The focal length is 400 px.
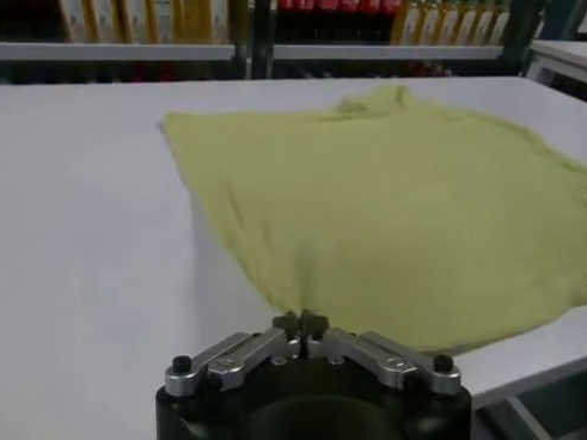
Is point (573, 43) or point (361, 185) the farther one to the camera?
point (573, 43)

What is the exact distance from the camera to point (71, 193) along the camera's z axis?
1.228ft

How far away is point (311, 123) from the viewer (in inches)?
22.07

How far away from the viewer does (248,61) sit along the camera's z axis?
1.068 meters

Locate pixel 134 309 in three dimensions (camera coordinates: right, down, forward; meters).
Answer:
(-0.114, 0.064, 0.277)

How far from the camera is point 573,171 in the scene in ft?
1.766

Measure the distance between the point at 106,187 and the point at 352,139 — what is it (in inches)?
12.40

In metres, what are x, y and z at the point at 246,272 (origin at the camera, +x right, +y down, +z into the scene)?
(-0.038, 0.042, 0.319)

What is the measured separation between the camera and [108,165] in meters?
0.421

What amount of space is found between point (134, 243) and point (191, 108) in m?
0.293

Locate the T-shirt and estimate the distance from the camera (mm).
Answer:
[395, 203], 423 mm

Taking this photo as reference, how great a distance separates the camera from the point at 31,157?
1.361 feet

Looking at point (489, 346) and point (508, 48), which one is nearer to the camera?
point (489, 346)

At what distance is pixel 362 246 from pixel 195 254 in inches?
5.80

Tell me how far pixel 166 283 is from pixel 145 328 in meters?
0.043

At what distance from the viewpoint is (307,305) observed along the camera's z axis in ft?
0.970

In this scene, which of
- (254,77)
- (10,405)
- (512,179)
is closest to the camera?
(10,405)

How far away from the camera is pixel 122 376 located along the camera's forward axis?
0.236 meters
